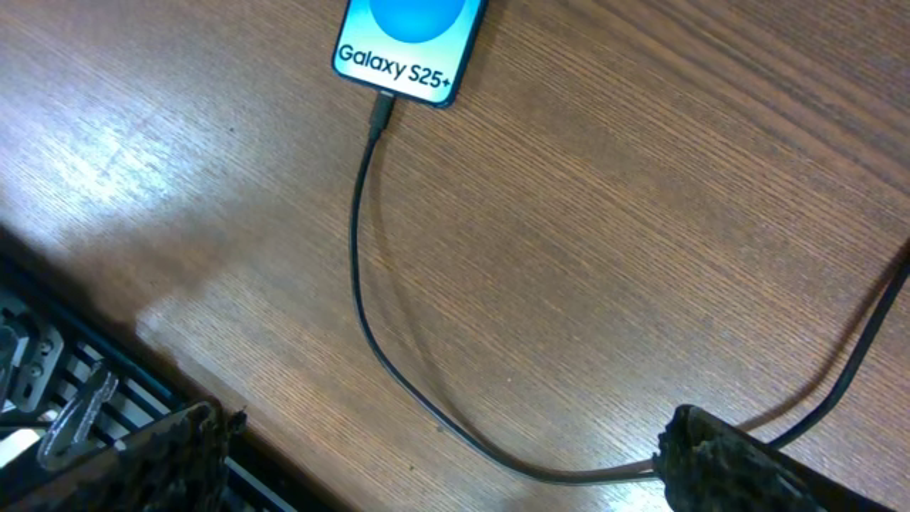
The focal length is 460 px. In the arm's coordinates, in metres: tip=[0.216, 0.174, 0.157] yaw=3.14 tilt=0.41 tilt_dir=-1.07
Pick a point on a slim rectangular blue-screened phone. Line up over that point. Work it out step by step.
Slim rectangular blue-screened phone: pixel (405, 37)
Going straight down, the gripper lands at: (514, 298)
Error right in the picture ≈ -0.059 m
Error up in the picture ≈ 0.141 m
Picture right, in the arm's axes = (cos(yaw), sin(yaw)) = (cos(3.14), sin(3.14)) = (-1.000, 0.002)
Picture up, in the arm's axes = (-sin(yaw), cos(yaw)) = (-0.002, -1.000)
Move = error right × picture right + error up × picture up = -0.059 × (-1.000, 0.002) + 0.141 × (-0.002, -1.000) = (0.059, -0.141) m
Goal = tip + move = (0.216, 0.174) + (0.059, -0.141) = (0.275, 0.033) m
Length of the move = √(0.059² + (-0.141)²) = 0.153 m
Already lined up (within 0.02 m)? 0.153 ≥ 0.02, so no
